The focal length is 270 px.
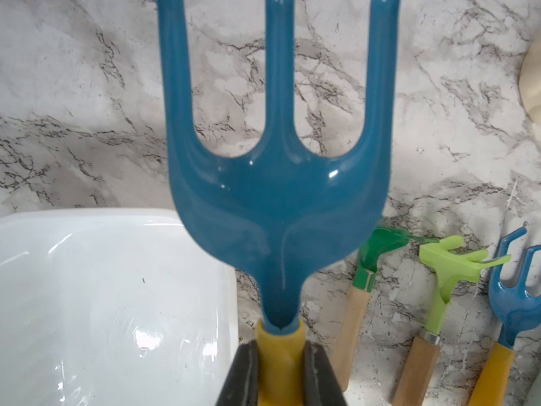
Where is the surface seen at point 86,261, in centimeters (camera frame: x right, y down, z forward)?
(-15.1, 4.5, 22.3)

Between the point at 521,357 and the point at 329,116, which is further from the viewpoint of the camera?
the point at 521,357

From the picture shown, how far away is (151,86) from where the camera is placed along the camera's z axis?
0.717 feet

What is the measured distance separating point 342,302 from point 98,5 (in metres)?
0.311

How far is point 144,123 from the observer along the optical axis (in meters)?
0.220

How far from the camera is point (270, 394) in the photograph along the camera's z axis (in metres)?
0.080

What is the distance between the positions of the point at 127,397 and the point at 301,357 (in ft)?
0.773

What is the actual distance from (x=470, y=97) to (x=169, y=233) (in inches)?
11.97

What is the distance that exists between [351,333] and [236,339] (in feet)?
0.342

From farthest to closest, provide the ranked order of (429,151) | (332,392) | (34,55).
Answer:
1. (429,151)
2. (34,55)
3. (332,392)

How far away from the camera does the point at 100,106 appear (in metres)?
0.215

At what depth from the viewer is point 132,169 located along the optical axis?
8.74 inches

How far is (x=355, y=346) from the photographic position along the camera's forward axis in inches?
9.51

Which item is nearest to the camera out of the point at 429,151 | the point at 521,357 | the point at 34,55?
the point at 34,55

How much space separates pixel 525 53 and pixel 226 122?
29.8 centimetres

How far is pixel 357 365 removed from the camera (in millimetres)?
267

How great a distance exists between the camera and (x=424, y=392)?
251 mm

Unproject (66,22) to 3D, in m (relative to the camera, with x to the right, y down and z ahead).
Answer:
(-0.154, -0.127, 0.207)

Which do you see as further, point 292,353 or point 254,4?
point 254,4

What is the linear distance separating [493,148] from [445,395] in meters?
0.248

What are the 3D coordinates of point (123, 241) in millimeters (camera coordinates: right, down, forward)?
(-122, 30, 226)

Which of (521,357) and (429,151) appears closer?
(429,151)

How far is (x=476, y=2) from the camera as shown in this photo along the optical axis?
24.8 cm
